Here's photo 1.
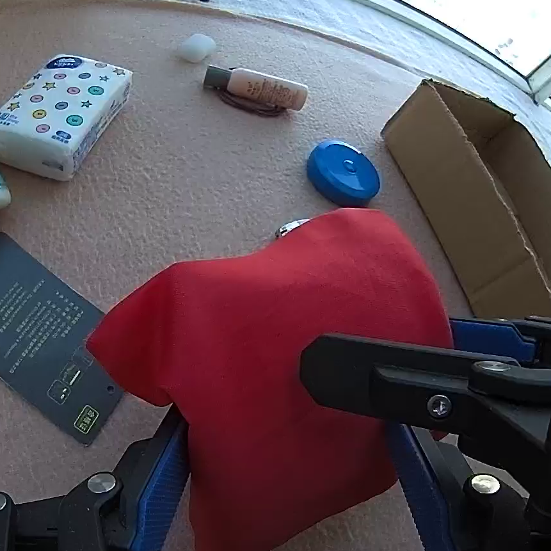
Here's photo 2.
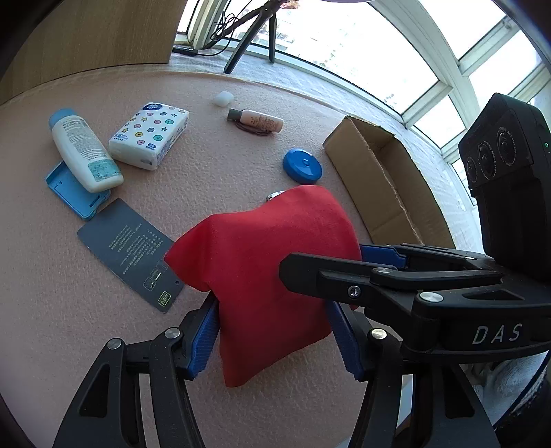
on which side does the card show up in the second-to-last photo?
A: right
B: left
B: left

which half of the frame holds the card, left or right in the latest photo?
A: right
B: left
B: left

